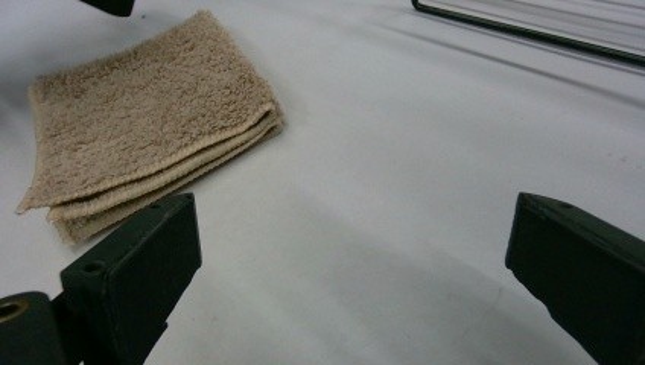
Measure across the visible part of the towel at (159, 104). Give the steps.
Physical size ~ 12.7 cm
Edge pixels: (34, 173), (245, 58)
Size in the image = sqrt((245 - 34)**2 + (173 - 58)**2) = 240 px
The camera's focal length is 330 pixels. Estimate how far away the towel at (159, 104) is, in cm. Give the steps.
Distance from the camera = focal length * physical size / size in the image = 330 * 12.7 / 240 = 17.5 cm
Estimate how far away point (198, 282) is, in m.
0.140
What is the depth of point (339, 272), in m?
0.132
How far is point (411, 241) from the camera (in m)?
0.134
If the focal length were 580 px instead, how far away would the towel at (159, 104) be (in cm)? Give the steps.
Distance from the camera = focal length * physical size / size in the image = 580 * 12.7 / 240 = 30.7 cm
